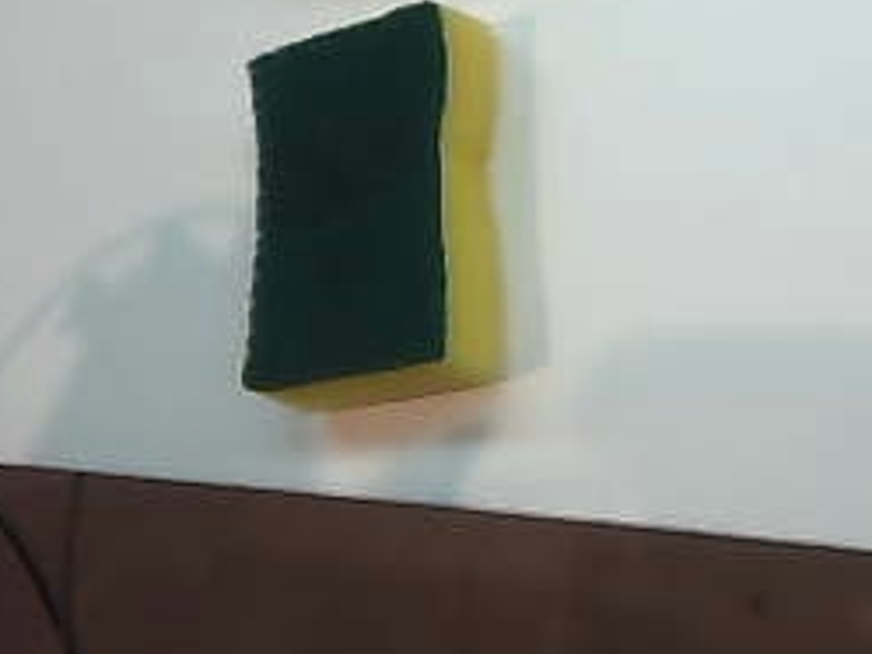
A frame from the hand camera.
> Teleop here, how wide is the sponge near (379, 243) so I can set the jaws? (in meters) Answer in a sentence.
The real-world width of the sponge near (379, 243) is close to 0.068 m.
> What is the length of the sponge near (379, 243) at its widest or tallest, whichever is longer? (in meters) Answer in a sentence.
Physically, the sponge near (379, 243) is about 0.106 m in length.
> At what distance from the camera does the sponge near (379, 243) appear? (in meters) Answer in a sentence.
Measured from the camera, the sponge near (379, 243) is 0.431 m away.
